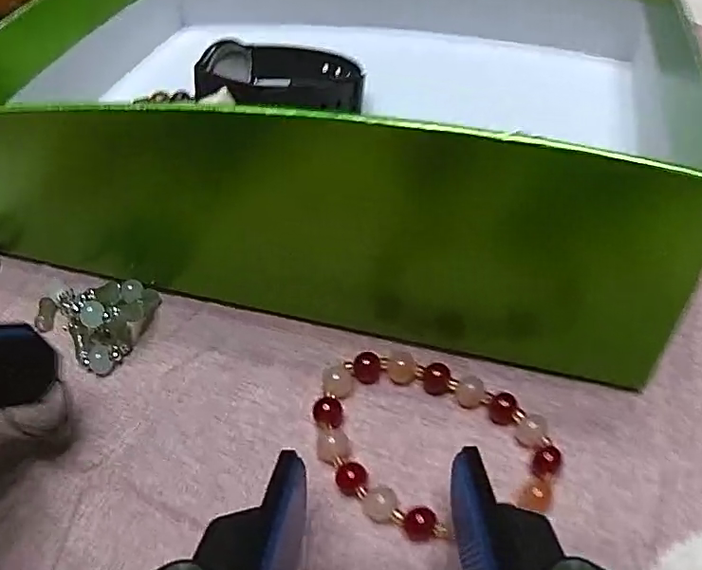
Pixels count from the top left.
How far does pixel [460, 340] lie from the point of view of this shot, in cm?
Somewhere near 15.4 cm.
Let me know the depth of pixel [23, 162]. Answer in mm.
159 mm.
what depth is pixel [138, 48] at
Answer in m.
About 0.308 m from the camera.
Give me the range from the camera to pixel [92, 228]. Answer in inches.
Maybe 6.9 in.
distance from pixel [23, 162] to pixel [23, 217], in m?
My estimate is 0.032 m.
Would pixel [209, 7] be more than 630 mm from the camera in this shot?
No.
